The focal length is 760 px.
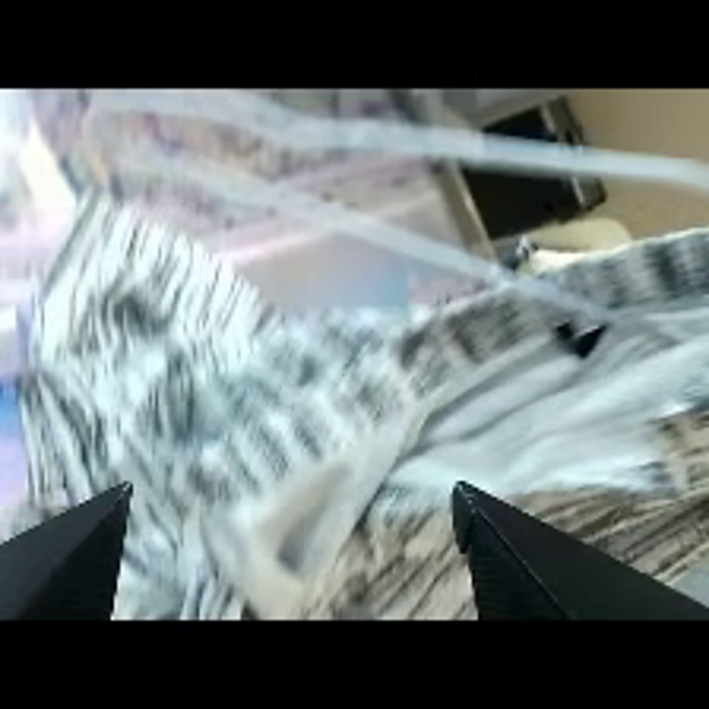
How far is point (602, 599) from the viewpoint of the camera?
105mm
